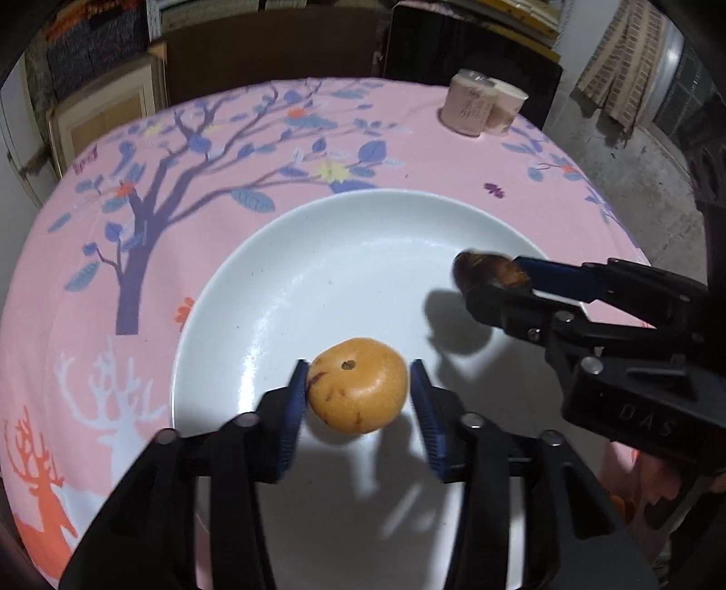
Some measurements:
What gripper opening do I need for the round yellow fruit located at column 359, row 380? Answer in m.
From the image, the width of the round yellow fruit located at column 359, row 380 is estimated at 0.037 meters.
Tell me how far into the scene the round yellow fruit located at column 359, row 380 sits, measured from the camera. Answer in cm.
The round yellow fruit located at column 359, row 380 has a depth from the camera of 9.4 centimeters.
